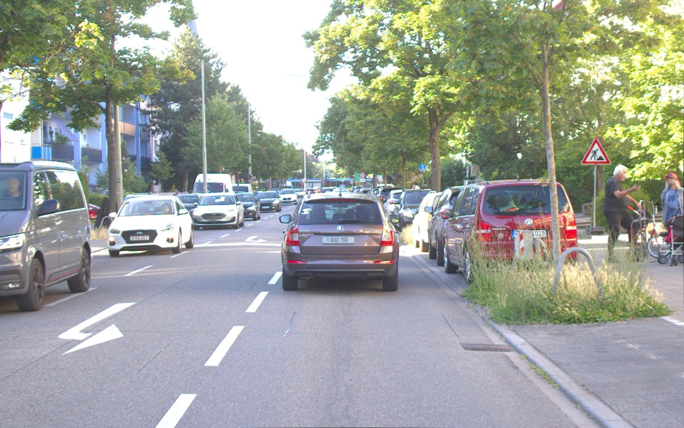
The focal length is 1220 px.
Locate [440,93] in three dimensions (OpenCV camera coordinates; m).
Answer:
(2.63, -3.02, 31.89)

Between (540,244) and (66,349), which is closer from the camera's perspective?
(66,349)

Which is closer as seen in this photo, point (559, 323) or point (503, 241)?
point (559, 323)

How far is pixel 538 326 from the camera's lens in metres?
13.7

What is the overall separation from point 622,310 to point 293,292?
5536 millimetres

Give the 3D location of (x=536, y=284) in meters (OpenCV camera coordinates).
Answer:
(2.26, 0.85, 14.02)

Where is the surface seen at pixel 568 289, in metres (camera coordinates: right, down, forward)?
(2.61, 0.90, 13.89)

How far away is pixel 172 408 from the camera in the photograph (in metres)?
8.56

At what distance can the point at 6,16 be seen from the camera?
23.4 metres

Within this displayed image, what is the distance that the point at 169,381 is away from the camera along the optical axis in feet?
32.0

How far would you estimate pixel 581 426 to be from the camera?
27.0ft

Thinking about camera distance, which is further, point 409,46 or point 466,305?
point 409,46

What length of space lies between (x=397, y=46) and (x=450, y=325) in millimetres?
19100

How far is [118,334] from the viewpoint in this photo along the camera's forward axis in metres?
12.6

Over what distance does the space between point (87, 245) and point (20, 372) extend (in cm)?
814

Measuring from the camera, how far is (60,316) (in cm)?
1483

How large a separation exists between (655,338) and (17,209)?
834cm

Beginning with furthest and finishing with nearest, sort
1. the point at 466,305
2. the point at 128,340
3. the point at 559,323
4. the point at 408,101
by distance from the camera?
the point at 408,101, the point at 466,305, the point at 559,323, the point at 128,340

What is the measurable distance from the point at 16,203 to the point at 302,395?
8.30 meters

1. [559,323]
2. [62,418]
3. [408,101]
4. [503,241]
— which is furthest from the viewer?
[408,101]

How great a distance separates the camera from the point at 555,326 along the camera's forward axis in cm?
1360

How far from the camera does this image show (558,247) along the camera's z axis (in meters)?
15.4

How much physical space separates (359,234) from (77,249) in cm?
407
